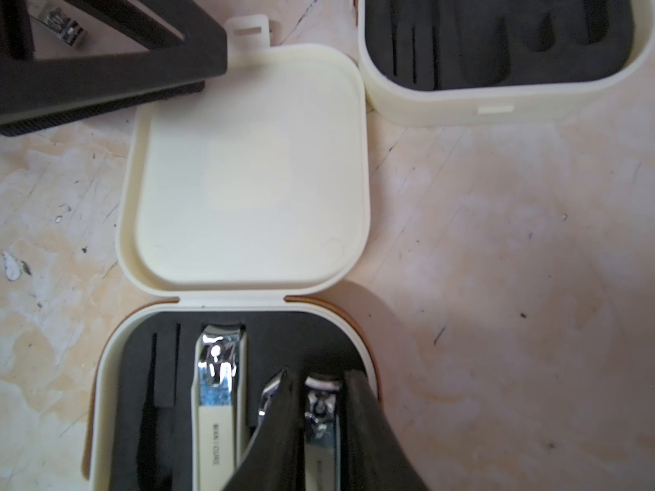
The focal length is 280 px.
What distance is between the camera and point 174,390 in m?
0.11

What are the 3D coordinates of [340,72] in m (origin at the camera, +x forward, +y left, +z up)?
(0.130, -0.006, 0.077)

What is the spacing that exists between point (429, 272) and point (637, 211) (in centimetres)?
8.6

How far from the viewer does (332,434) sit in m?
0.09

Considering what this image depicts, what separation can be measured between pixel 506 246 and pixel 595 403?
6.2 centimetres

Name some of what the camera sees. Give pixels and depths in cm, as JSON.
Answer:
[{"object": "open cream rounded-square case", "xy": [100, 382], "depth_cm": 11.4}, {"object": "small silver nail clipper", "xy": [321, 420], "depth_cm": 9.4}, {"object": "larger cream-handled clipper", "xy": [218, 396], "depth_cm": 10.5}]

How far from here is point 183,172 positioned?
0.418ft

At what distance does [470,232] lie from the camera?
0.392ft

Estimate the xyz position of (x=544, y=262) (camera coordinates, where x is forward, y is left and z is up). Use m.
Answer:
(0.116, -0.088, -0.006)

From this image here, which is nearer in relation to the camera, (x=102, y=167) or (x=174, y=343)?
(x=174, y=343)

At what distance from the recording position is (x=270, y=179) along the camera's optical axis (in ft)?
0.40

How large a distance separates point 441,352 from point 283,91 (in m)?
0.13

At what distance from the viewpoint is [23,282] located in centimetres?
13.2

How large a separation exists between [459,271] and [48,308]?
192 mm

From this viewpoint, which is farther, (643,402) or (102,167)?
(102,167)

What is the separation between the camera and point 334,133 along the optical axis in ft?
0.41

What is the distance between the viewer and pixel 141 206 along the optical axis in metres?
0.13
